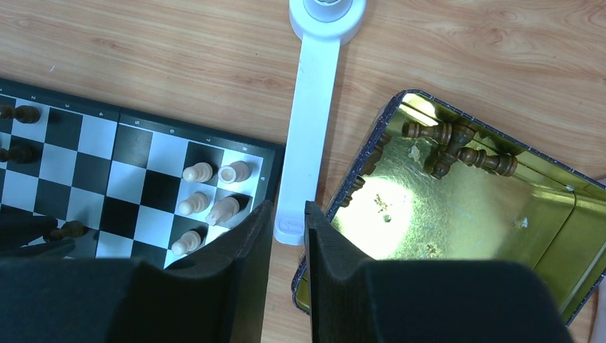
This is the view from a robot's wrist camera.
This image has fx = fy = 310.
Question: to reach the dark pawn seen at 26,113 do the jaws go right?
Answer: No.

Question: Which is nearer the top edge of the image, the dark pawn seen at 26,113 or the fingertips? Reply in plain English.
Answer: The dark pawn seen at 26,113 is nearer the top of the image than the fingertips.

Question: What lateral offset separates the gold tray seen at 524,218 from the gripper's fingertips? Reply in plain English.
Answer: Close to 0.187 metres to the right.

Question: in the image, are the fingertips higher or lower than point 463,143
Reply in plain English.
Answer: The fingertips are lower in the image.

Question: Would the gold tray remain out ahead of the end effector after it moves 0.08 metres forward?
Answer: No.

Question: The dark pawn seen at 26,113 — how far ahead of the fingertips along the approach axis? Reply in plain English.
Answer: 0.118 metres or so.

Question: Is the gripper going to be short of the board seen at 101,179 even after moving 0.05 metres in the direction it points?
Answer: Yes.

